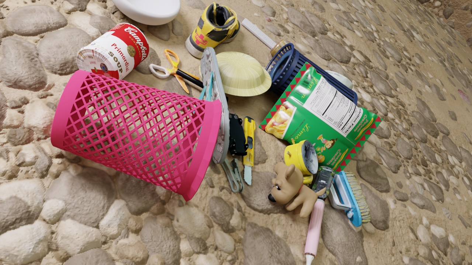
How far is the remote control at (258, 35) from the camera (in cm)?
106.7
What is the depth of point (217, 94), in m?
0.682
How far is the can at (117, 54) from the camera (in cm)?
66.2
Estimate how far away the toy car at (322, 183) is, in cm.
81.6
